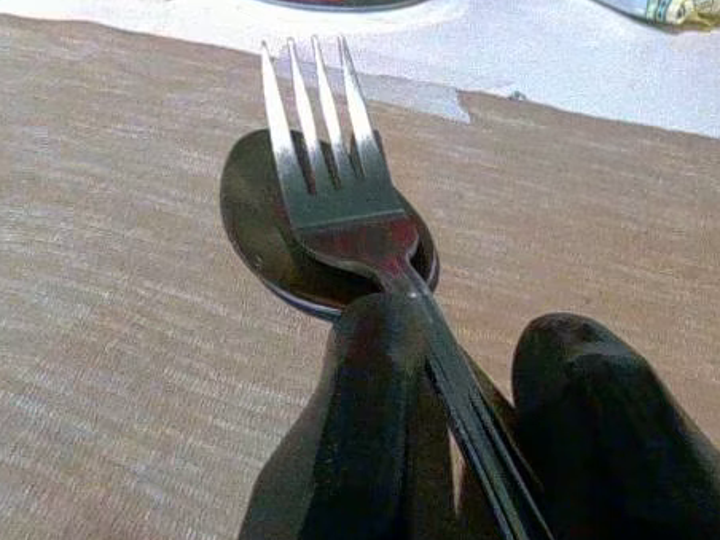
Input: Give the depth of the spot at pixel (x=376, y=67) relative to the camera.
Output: Looks like 0.226 m.
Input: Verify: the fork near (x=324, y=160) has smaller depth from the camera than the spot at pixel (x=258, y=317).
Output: no
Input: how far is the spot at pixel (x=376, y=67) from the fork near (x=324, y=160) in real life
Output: It's about 0.076 m.
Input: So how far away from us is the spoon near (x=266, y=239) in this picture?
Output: Somewhere near 0.146 m.
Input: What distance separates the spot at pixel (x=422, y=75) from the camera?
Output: Looks like 0.223 m.
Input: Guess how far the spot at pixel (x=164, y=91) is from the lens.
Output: 0.200 m from the camera.
